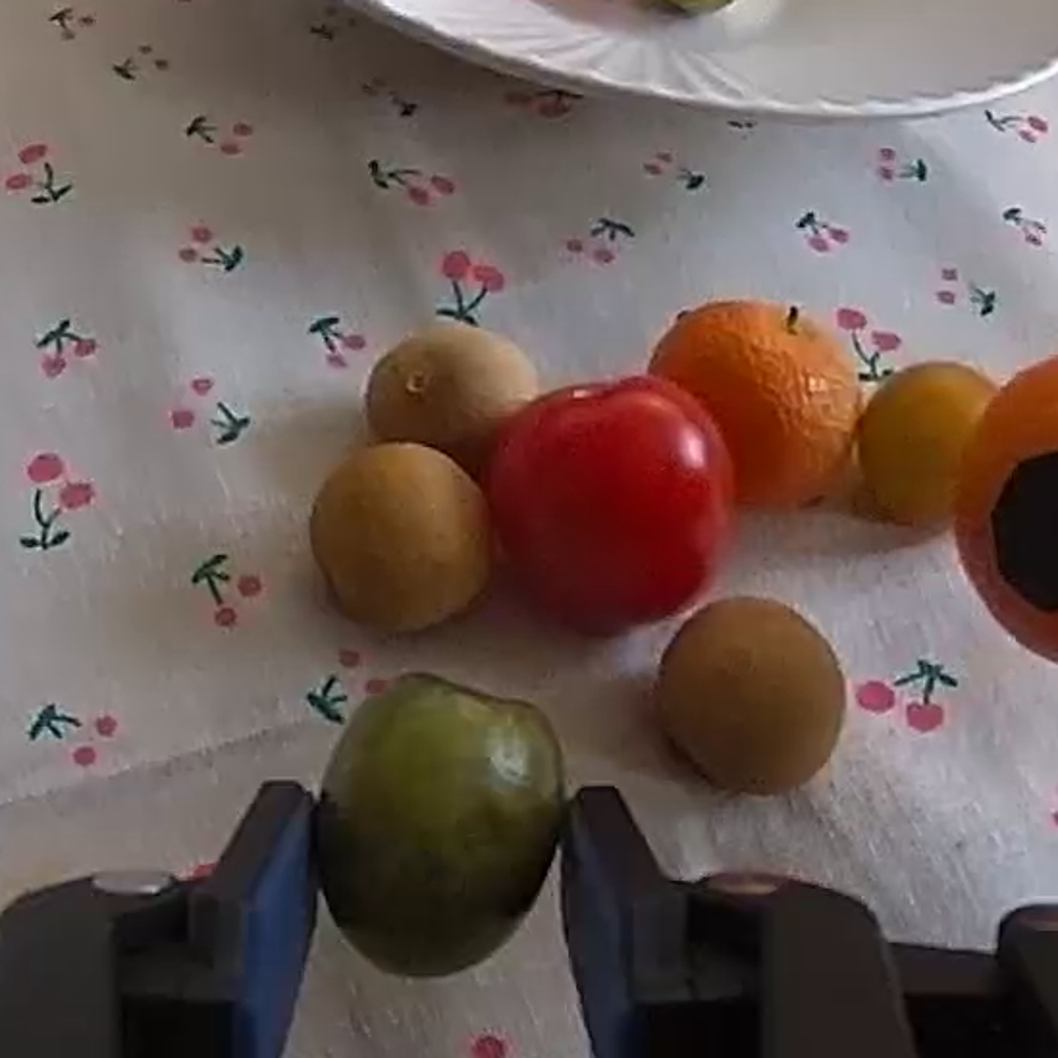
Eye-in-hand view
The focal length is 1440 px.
From the camera's view, the space between the green plum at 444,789 and the red tomato at 615,494 lies on which side of the red tomato at 615,494, left or right?
left

Would light from a torch held at the red tomato at 615,494 have to travel right or left across the picture to reach the green plum?
left

In the OpenGL convention, where the camera looks down the negative z axis, which object has a z value nearer to zero, the green plum or the red tomato at 615,494?
the green plum

